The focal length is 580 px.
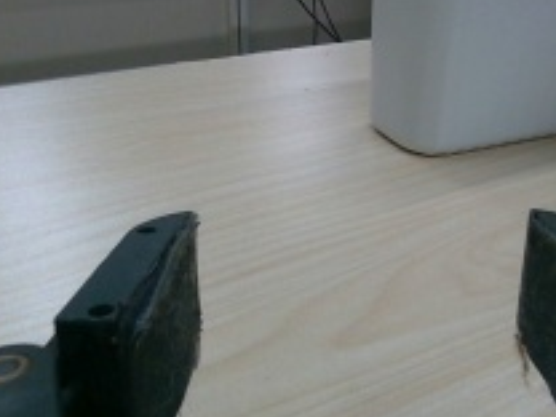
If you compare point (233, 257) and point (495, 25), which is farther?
point (495, 25)

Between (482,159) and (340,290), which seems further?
(482,159)

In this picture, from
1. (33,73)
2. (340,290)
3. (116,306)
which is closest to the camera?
(116,306)

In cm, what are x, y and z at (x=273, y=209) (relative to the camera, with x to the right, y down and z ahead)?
(-0.1, 0.1, 27.2)

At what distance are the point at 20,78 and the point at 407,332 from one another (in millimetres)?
1463

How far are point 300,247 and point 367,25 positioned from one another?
1.702 m

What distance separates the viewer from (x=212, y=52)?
1.653 m

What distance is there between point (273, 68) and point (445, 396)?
0.358 m

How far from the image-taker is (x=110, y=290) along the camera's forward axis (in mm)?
76

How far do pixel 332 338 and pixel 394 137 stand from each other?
0.166m

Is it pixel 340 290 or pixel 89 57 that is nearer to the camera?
pixel 340 290

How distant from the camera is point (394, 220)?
10.33 inches

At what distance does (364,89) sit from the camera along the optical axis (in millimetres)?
431

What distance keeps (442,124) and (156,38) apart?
1379 millimetres

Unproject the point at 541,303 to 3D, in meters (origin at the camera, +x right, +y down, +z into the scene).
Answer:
(0.044, 0.016, 0.093)

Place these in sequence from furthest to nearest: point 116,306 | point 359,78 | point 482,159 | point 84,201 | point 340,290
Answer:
point 359,78
point 482,159
point 84,201
point 340,290
point 116,306

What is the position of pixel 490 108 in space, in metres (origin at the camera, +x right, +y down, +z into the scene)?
(0.116, -0.055, 0.310)

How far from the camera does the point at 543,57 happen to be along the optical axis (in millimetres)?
305

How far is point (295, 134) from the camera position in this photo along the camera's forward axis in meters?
0.353

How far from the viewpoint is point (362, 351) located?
0.619 feet

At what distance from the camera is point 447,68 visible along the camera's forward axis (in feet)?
0.951

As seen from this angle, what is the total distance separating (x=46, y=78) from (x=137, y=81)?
3.785 ft

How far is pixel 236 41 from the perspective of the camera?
1663 millimetres
